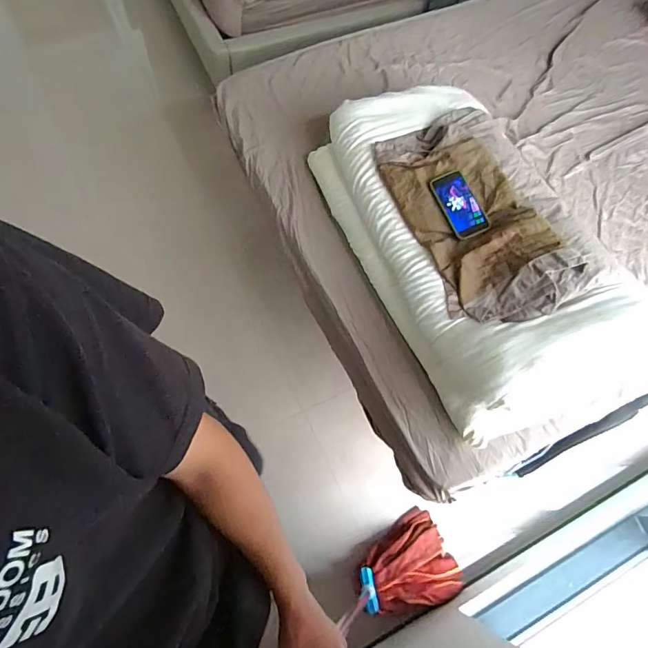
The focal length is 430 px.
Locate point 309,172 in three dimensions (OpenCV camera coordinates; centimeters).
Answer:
(-4.1, -44.4, 127.1)

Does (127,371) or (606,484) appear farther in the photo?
(606,484)

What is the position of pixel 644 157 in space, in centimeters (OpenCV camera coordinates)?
(98.4, -51.1, 132.9)

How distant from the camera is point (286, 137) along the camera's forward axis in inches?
51.72

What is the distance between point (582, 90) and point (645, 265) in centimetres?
66.5

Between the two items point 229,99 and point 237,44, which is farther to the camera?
point 237,44

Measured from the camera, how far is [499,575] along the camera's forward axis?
127.6cm

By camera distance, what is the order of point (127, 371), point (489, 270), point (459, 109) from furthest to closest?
point (459, 109)
point (489, 270)
point (127, 371)

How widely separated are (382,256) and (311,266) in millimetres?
264

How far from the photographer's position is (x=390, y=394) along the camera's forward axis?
1059 mm

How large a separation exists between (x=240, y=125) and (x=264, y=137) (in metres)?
0.090

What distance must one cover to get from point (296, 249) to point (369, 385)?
452 mm

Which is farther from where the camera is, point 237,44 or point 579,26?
point 237,44

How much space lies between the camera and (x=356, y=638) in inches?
50.61

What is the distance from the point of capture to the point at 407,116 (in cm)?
110.4

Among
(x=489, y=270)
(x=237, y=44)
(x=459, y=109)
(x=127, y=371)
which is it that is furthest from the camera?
(x=237, y=44)

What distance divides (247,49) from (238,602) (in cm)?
193.8

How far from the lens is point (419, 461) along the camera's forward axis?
97.3cm

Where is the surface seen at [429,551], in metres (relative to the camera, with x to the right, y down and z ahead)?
(0.320, 0.686, 1.309)

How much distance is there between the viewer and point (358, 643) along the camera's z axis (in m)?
1.270

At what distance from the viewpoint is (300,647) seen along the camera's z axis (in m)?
0.498

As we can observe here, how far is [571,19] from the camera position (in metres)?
1.560

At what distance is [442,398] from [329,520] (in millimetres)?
733
